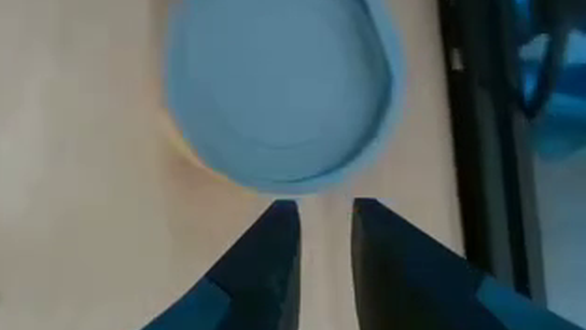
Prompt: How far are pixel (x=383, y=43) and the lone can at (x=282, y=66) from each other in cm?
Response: Somewhere around 2.8 centimetres.

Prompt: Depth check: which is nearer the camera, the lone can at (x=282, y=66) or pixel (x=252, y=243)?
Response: Pixel (x=252, y=243), it seems.

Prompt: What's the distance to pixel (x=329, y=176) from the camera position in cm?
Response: 15.3 centimetres.

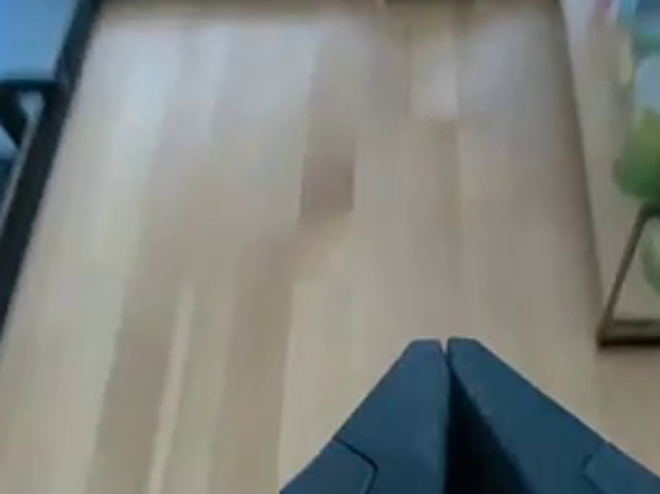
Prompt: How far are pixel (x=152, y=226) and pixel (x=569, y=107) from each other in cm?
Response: Somewhere around 39.6 centimetres.

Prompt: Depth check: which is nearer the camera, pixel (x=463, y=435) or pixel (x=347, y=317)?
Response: Pixel (x=463, y=435), it seems.

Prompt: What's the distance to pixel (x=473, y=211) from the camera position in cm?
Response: 68.4 centimetres.

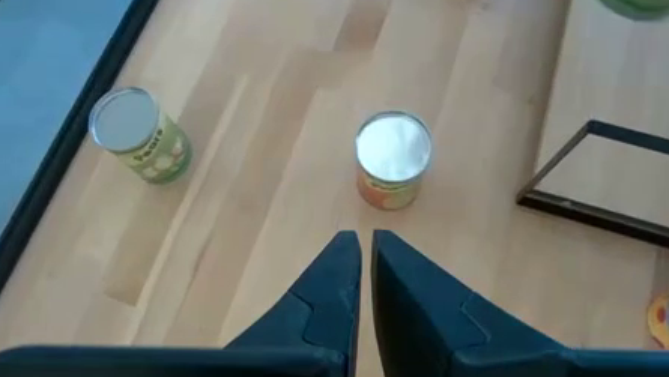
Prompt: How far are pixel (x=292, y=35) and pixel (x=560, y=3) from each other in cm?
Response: Somewhere around 31.8 centimetres.

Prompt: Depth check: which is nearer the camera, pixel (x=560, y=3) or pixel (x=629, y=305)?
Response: Pixel (x=629, y=305), it seems.

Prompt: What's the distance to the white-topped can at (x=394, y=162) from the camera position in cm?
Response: 42.3 centimetres.

